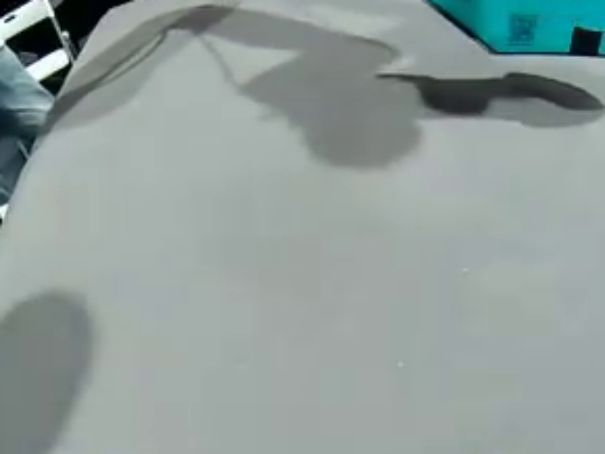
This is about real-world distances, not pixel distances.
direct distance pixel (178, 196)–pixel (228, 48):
31.5cm
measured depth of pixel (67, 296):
32.4cm
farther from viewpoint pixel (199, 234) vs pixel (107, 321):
Pixel (199, 234)
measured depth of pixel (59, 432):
24.4cm
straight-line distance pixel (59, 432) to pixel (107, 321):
9.1cm
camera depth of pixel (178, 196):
38.5cm
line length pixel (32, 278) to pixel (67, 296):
5.8cm
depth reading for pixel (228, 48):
59.8cm
